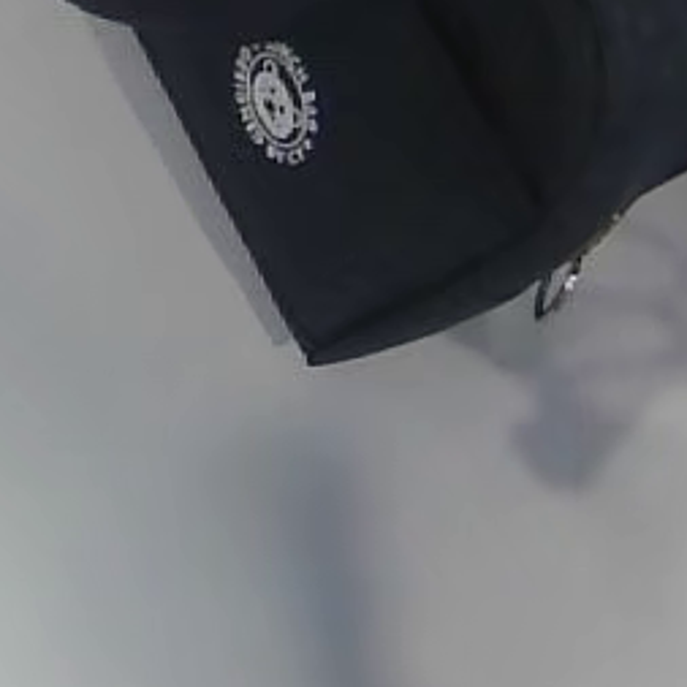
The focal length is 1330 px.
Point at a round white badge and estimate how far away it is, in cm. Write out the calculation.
Pixel: (272, 85)
Endpoints: (270, 42), (283, 163)
Size in the image = √((283 − 270)² + (163 − 42)²) = 122 px
Actual size ≈ 3.4 cm
Depth = focal length × actual size / size in the image = 1330 × 3.4 / 122 = 37.1 cm
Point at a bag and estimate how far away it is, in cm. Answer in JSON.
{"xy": [430, 93], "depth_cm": 31.3}
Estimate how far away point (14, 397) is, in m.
0.435
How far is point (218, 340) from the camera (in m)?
0.449
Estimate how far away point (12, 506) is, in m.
0.432
